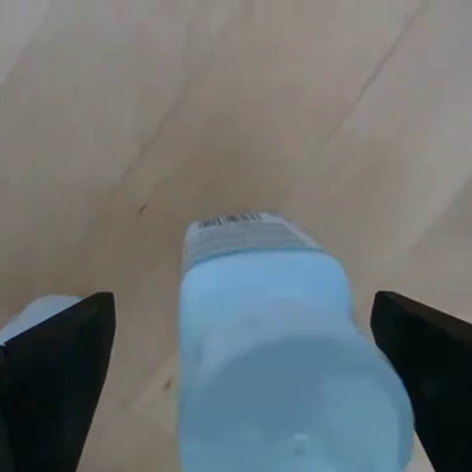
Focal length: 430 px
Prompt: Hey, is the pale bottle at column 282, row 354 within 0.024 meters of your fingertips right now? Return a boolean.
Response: False

